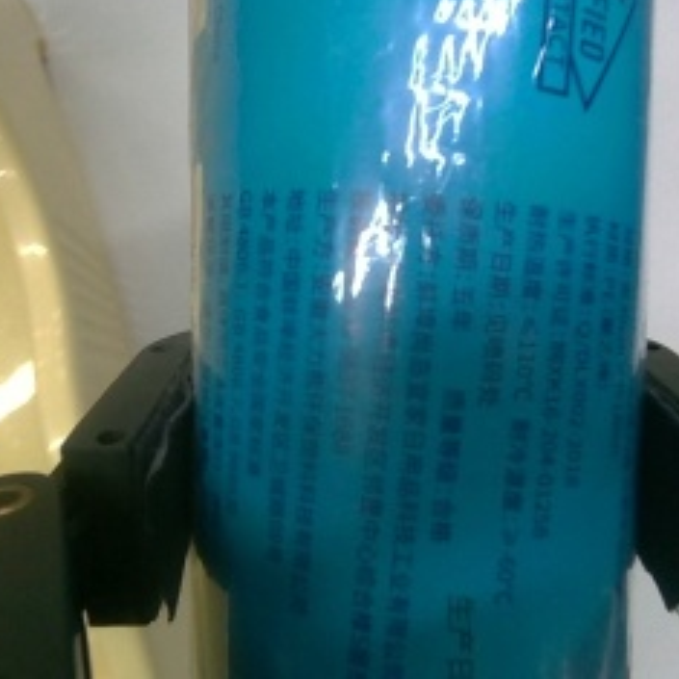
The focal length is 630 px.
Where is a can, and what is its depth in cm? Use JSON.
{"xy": [420, 333], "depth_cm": 6.3}
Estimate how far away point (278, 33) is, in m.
0.064
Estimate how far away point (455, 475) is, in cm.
6.4
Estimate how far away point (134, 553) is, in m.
0.070
